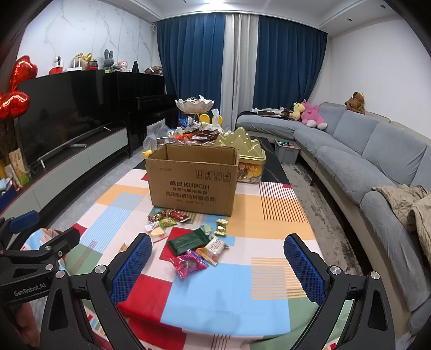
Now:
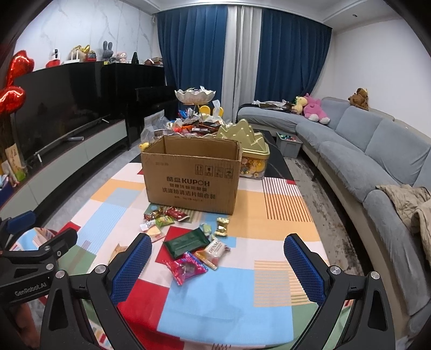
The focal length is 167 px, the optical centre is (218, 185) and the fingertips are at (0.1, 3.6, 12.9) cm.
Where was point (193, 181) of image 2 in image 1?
[194, 184]
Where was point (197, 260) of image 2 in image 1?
[198, 257]
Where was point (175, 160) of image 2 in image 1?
[177, 165]
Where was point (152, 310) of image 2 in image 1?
[156, 304]
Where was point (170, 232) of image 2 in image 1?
[173, 232]
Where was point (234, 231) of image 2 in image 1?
[232, 231]
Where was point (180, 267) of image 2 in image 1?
[182, 262]
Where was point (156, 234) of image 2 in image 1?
[160, 234]
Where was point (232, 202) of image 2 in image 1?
[230, 204]
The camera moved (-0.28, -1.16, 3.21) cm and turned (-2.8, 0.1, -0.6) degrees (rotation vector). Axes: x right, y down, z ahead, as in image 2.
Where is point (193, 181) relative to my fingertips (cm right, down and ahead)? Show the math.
Match in image 1: (194, 184)
Lens distortion: small
Without the rotation = (194, 184) rotated by (2.8, -0.1, 0.6) degrees = (194, 176)
Disparity in y = 176 − 181 = -5 px, too small to triangulate
Depth ≈ 37.0 cm
Right of the camera = (x − centre x) × depth / focal length = (193 − 218) × 37.0 / 167 = -5.5 cm
Down from the camera = (y − centre y) × depth / focal length = (181 − 185) × 37.0 / 167 = -0.9 cm
From the fingertips = (right, down, depth) − fingertips = (-5.5, -0.9, 37.0) − (0.1, 3.6, 12.9) = (-5.6, -4.5, 24.1) cm
Between the fingers? no
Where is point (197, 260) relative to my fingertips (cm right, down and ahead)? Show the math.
Match in image 1: (198, 257)
Lens distortion: small
Without the rotation = (198, 257) rotated by (2.8, -0.1, 0.6) degrees = (197, 247)
Disparity in y = 247 − 260 = -13 px
Pixels from centre = 247 − 185 = 62 px
Depth = (focal length × move down − pixels from centre × move ahead) / disparity = (167 × (-1.16) − 62 × 3.21) / (-13) = (-193.72 − 199.02) / (-13) = -392.74 / (-13) = 30.2 cm
Right of the camera ≈ -4.1 cm
Down from the camera ≈ 14.8 cm
From the fingertips = (right, down, depth) − fingertips = (-4.1, 14.8, 30.2) − (0.1, 3.6, 12.9) = (-4.2, 11.2, 17.3) cm
Between the fingers? no
